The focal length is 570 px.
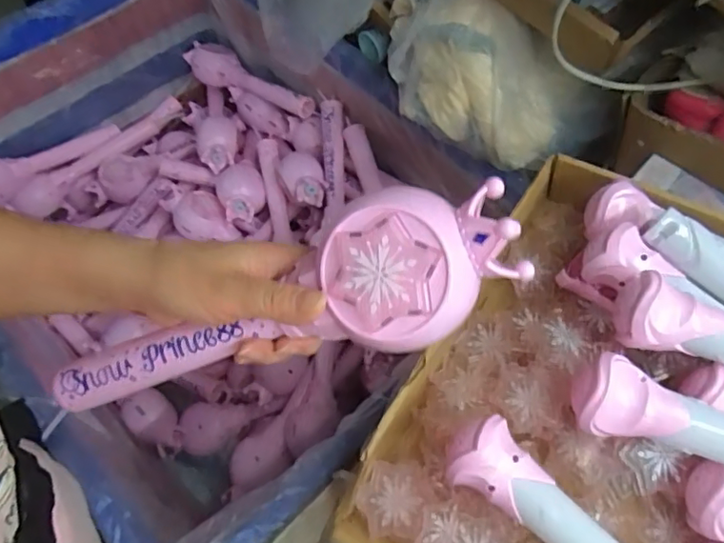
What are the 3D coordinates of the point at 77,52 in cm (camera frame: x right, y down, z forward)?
(-46.2, -35.5, 93.1)

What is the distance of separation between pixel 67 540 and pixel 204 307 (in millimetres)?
248

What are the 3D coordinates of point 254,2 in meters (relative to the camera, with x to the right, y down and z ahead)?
(-0.178, -0.446, 0.949)

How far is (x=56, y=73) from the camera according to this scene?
0.94 meters

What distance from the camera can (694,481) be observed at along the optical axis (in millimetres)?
374

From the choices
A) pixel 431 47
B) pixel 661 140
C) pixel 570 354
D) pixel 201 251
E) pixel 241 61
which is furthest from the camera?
pixel 241 61

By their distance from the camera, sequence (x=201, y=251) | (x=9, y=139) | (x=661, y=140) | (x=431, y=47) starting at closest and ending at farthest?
1. (x=201, y=251)
2. (x=661, y=140)
3. (x=431, y=47)
4. (x=9, y=139)

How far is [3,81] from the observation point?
897mm

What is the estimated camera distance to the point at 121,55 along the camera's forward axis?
38.15 inches

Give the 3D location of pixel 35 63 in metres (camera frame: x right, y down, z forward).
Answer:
(-0.518, -0.330, 0.908)

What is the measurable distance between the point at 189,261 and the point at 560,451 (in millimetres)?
293

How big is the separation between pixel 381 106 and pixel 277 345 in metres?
0.57

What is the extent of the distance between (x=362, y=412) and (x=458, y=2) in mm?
459

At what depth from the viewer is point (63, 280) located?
34.0 cm

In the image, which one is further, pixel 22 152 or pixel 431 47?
pixel 22 152

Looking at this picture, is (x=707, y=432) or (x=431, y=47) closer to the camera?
(x=707, y=432)

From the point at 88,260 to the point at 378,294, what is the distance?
0.18 metres

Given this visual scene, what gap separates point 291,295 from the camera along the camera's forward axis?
0.30m

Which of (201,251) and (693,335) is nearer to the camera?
(201,251)

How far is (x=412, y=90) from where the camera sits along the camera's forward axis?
2.267ft

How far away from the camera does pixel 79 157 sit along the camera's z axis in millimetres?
1022

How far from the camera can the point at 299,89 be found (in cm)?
100.0

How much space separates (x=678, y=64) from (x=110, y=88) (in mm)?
912
